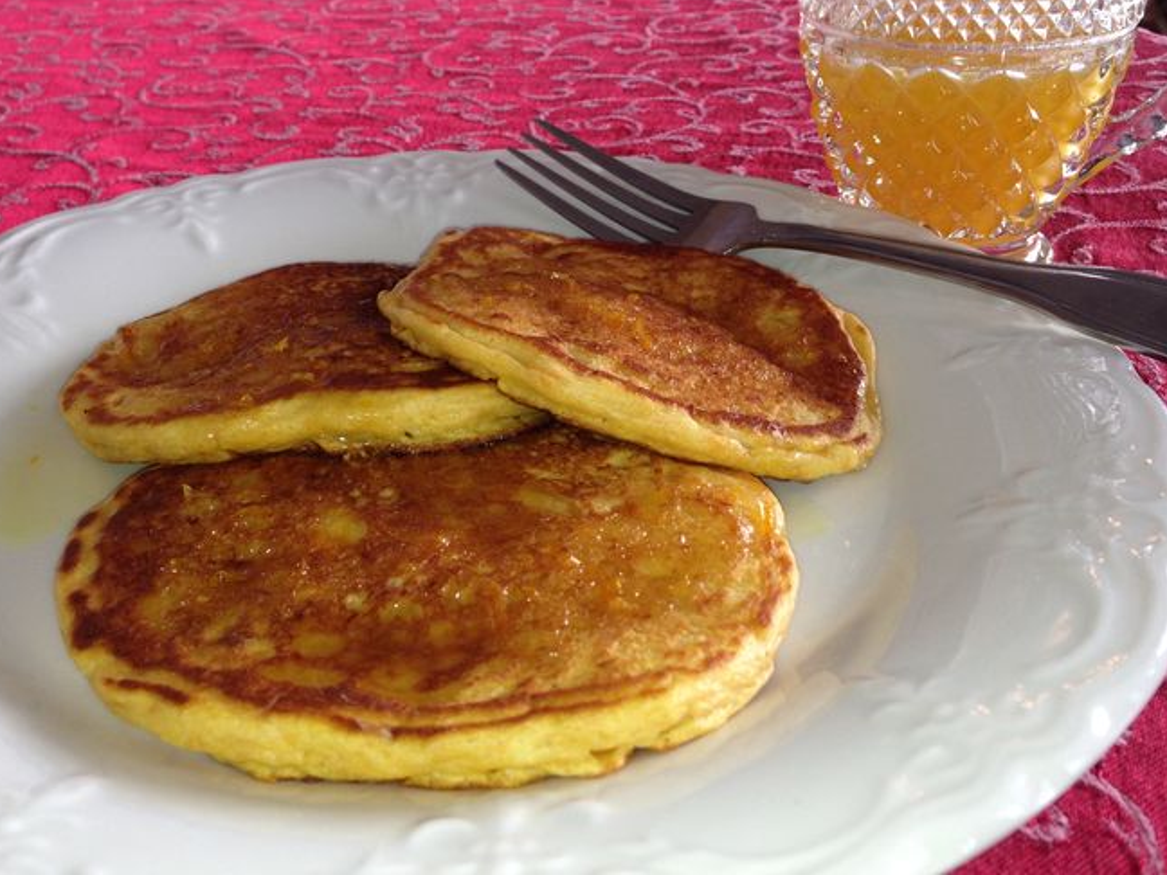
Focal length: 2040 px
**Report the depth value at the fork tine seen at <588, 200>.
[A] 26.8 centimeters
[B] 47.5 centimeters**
[B]

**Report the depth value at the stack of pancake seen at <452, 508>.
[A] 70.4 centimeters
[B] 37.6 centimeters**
[B]

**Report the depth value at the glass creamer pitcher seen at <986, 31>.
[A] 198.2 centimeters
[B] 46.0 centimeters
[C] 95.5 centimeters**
[B]

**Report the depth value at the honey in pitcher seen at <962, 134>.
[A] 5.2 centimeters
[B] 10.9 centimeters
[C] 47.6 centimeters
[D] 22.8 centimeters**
[C]

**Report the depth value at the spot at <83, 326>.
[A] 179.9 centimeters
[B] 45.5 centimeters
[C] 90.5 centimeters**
[B]

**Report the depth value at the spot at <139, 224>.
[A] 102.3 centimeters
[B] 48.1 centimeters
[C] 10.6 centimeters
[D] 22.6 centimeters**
[B]

